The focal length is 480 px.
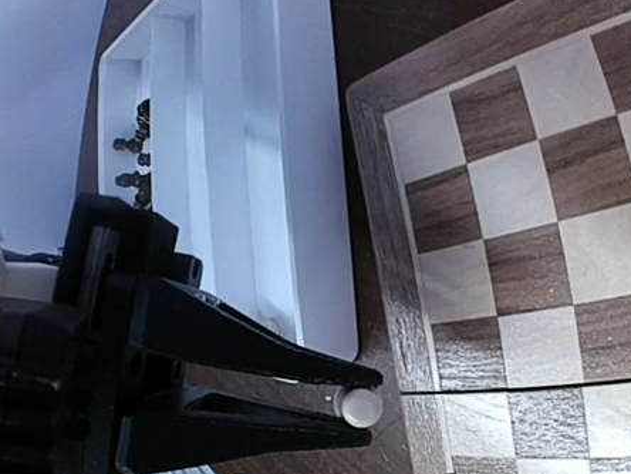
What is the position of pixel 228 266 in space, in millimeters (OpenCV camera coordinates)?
(-54, 18, 297)

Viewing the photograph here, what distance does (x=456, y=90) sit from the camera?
0.588 feet

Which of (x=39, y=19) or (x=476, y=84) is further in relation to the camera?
(x=39, y=19)

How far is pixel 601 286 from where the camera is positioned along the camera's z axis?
0.14 metres

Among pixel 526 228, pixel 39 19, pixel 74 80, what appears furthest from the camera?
pixel 74 80

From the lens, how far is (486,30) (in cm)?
16.7

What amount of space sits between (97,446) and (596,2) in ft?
0.70

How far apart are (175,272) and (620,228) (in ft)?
0.52

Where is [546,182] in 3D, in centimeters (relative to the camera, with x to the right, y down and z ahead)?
(8.0, -1.9, 15.5)

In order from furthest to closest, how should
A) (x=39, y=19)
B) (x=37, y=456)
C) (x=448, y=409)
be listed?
1. (x=39, y=19)
2. (x=448, y=409)
3. (x=37, y=456)

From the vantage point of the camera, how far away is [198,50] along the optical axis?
0.35m

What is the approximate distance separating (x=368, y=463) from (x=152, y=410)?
0.17m

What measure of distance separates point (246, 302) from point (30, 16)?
1.684 ft

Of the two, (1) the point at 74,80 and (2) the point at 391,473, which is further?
(1) the point at 74,80

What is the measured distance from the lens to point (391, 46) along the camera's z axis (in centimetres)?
23.0

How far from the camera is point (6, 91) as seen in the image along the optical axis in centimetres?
54.1

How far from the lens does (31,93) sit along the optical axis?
564 mm

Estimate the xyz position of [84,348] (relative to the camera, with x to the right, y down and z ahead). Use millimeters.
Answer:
(-66, 31, 125)

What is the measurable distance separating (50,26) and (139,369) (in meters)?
0.60

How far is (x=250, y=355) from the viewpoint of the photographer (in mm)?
134

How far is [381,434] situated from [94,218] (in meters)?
0.19

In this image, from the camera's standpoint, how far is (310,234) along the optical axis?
233 millimetres

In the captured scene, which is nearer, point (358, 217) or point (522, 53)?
point (522, 53)
